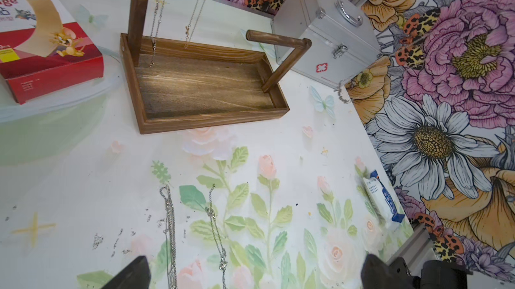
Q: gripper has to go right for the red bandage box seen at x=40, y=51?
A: no
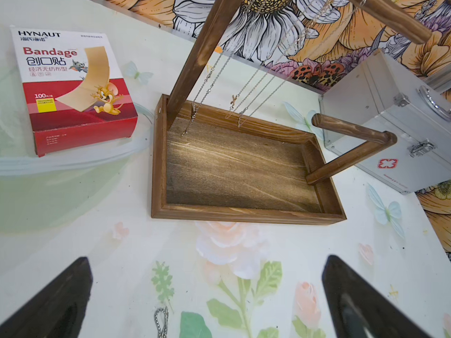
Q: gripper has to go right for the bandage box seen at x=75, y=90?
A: no
